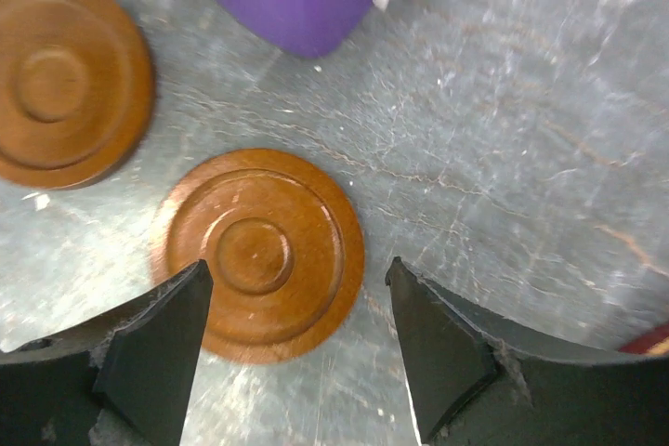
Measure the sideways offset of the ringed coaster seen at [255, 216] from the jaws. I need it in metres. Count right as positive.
-0.023
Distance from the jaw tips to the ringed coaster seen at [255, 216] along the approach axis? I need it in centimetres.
5.2
